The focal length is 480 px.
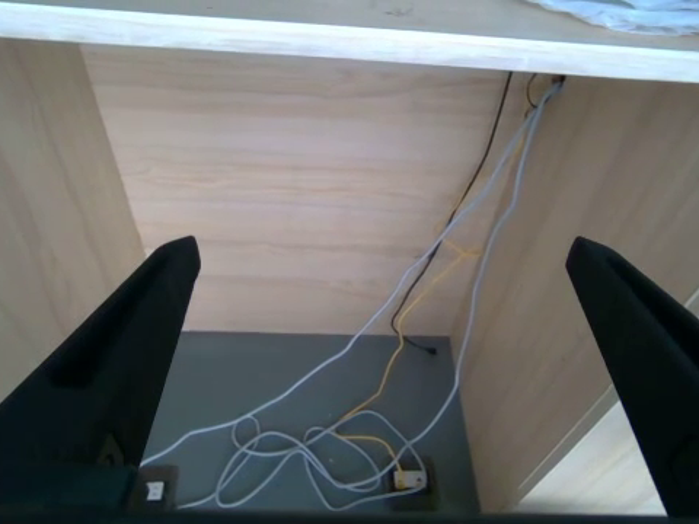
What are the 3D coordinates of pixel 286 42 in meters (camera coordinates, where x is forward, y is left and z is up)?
(0.224, 0.029, 0.101)

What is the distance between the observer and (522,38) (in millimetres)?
228

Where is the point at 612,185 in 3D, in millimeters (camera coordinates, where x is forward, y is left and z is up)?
(662, -367, 106)

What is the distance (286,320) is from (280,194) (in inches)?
17.02

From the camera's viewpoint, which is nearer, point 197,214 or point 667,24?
point 667,24

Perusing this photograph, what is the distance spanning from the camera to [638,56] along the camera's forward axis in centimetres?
23.1

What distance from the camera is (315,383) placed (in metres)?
1.255

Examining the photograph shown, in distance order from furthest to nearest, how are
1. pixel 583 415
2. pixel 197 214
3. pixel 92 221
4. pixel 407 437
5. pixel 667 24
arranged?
pixel 407 437 > pixel 197 214 > pixel 92 221 > pixel 583 415 > pixel 667 24

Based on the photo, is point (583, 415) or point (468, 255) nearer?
point (583, 415)

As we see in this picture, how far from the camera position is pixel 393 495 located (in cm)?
109.1

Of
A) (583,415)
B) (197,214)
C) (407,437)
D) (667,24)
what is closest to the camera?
(667,24)

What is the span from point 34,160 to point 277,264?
59.5cm

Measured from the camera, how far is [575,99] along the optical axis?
0.757 meters

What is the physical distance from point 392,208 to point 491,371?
42.2 cm

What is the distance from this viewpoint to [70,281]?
0.733 m

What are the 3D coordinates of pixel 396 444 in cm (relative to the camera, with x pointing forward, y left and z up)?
(116.4, -11.9, -45.0)

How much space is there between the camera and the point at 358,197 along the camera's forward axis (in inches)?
40.18

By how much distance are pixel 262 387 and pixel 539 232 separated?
2.574 feet

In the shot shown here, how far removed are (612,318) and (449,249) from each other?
104.2cm

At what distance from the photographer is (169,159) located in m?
0.939

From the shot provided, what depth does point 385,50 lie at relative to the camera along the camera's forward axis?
23.1cm

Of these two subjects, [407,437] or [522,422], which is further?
[407,437]

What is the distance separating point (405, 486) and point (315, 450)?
0.749 ft
